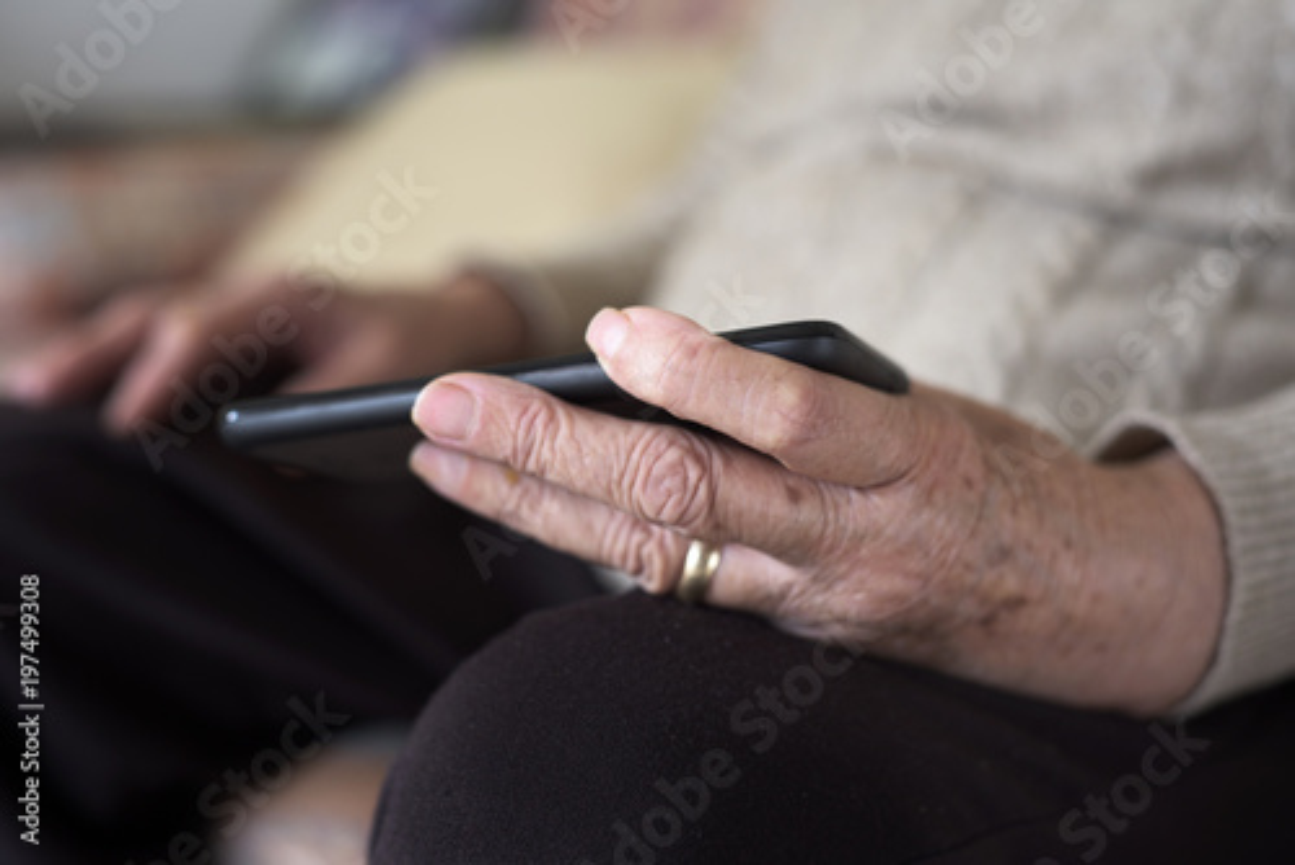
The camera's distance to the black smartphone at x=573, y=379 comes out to 37.0 centimetres.
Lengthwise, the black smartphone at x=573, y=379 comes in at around 13.5 centimetres.
